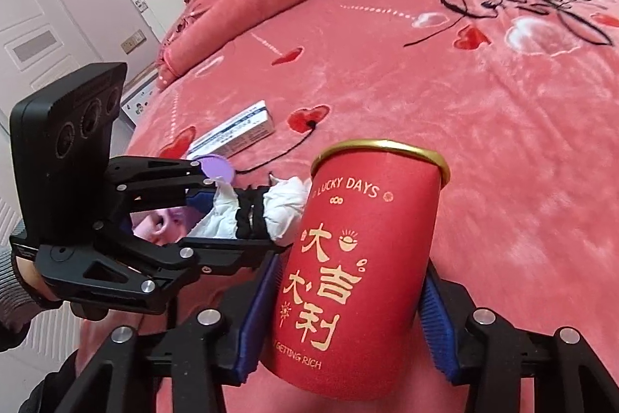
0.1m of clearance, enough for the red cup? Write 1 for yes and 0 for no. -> 1
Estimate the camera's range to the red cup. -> About 0.087m from the camera.
